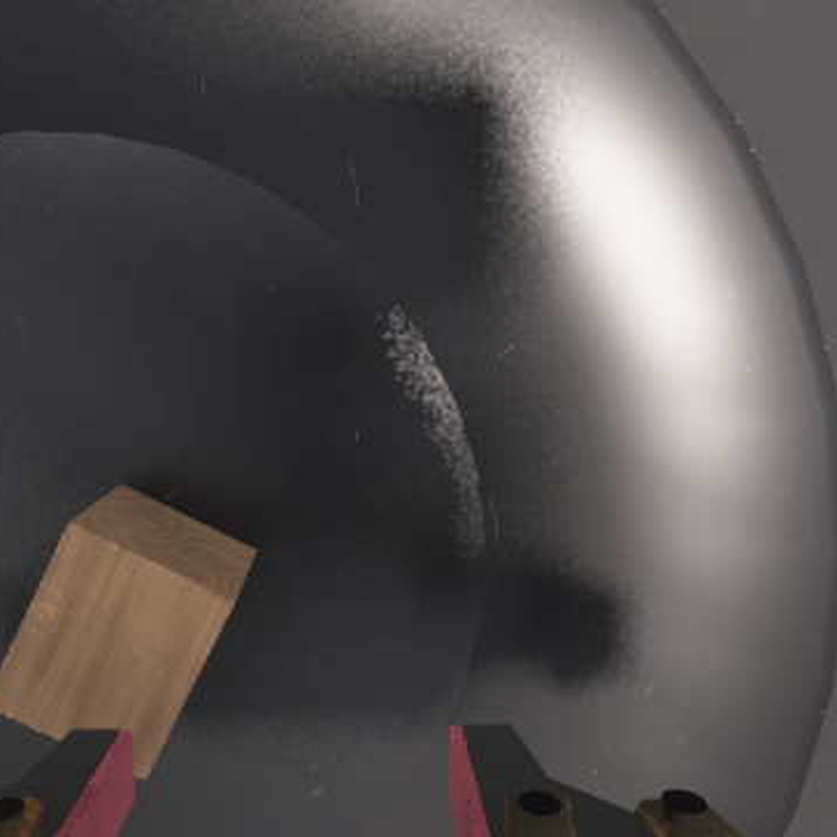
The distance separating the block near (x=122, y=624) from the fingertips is 0.030 m.
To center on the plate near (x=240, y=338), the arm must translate left.
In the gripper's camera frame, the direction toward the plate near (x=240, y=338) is up.
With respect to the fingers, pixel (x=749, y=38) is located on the right.
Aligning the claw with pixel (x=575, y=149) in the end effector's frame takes 0.041 m to the right and 0.085 m up.
